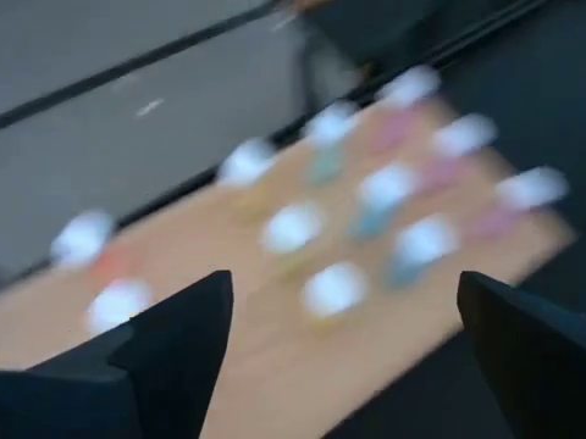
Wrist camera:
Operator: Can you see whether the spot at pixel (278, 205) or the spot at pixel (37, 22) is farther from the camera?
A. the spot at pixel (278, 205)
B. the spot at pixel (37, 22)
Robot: B
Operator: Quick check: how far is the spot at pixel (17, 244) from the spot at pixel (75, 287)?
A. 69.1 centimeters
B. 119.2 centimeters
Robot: B
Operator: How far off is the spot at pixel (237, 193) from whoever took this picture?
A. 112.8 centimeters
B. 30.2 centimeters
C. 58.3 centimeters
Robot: B
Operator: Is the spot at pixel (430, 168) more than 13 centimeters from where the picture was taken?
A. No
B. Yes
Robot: B
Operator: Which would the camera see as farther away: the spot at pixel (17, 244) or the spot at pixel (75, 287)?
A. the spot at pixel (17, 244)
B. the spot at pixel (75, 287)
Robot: A
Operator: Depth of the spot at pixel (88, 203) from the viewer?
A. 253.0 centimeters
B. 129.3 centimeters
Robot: B
